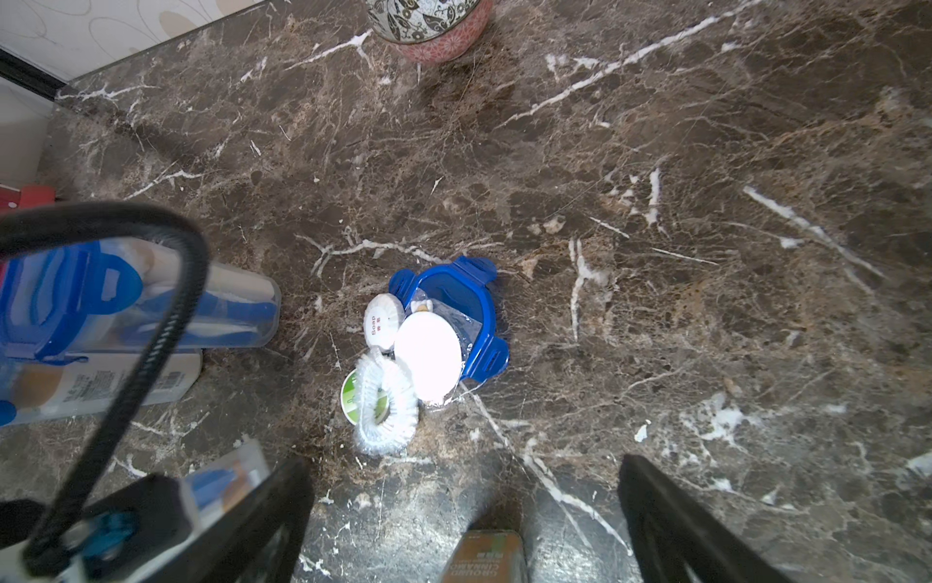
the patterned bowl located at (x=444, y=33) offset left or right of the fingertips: 1.8 centimeters left.
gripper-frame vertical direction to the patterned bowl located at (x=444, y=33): Up.
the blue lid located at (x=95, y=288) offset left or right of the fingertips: 21.3 centimeters left.
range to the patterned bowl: 24.8 centimeters.
